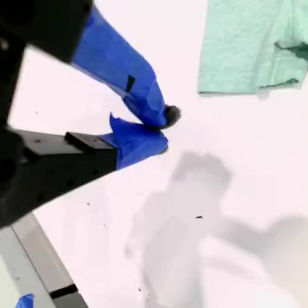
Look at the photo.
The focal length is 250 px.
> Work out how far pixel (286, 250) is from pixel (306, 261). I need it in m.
0.011 m
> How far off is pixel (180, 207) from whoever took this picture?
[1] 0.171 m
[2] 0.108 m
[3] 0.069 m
[1] 0.171 m
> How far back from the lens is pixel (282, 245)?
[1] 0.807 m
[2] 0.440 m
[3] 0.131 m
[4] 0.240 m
[3] 0.131 m
